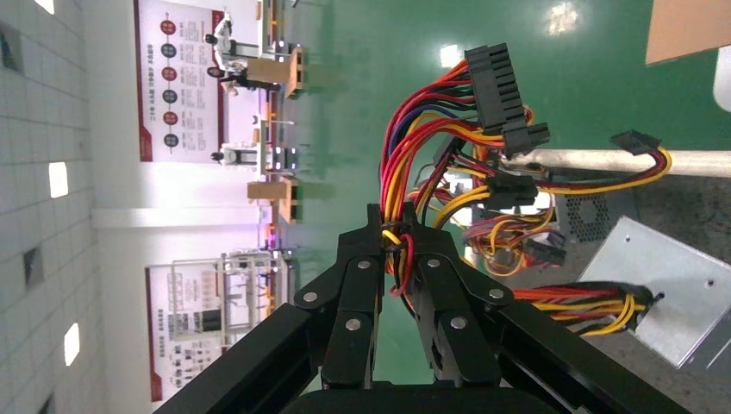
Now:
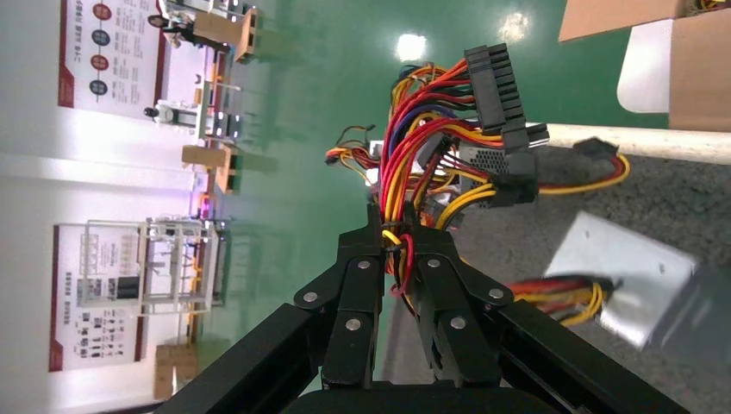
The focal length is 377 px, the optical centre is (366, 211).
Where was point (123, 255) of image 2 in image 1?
[204, 290]
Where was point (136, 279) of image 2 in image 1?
[217, 311]
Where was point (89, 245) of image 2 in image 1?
[175, 283]
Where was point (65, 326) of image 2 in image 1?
[162, 359]
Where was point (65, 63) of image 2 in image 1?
[143, 123]
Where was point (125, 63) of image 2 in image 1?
[191, 115]
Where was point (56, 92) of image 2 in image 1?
[138, 150]
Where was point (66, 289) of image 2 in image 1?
[160, 325]
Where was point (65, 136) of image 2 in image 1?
[147, 187]
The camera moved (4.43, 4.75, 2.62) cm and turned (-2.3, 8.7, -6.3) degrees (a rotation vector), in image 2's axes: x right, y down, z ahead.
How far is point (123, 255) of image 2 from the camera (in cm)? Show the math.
Match in image 1: (204, 290)
Lens distortion: small
With the camera's turn undone = (204, 290) rotated by (2.3, -8.7, 6.3) degrees = (125, 257)
Shift in x = 125 - 123 = 2 px, too small to triangulate
Depth ≈ 703.0 cm
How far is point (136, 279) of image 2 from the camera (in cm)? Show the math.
Match in image 1: (217, 311)
Lens distortion: small
With the camera's turn undone = (217, 311) rotated by (2.3, -8.7, 6.3) degrees = (138, 281)
Shift in x = 138 - 136 = 2 px, too small to triangulate
Depth ≈ 718.3 cm
